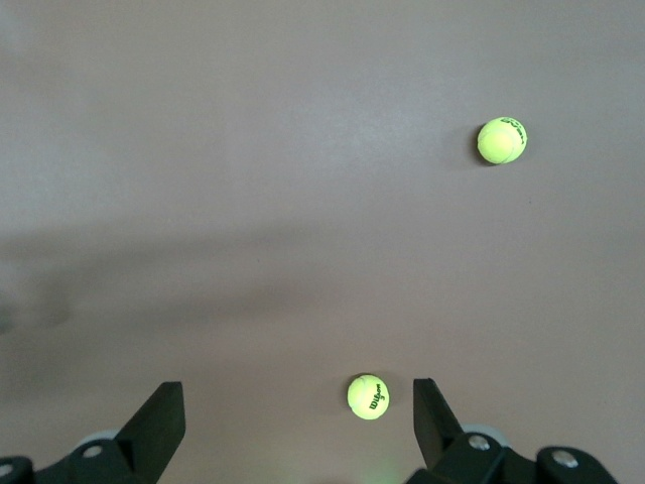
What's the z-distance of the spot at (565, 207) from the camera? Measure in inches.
Approximately 24.6 inches
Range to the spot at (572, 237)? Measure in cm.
Approximately 63.4 centimeters
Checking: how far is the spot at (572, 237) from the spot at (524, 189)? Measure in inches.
Approximately 4.6 inches
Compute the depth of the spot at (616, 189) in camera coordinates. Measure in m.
Approximately 0.619 meters
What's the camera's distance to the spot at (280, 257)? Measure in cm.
Approximately 63.3 centimeters
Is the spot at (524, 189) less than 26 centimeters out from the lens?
No
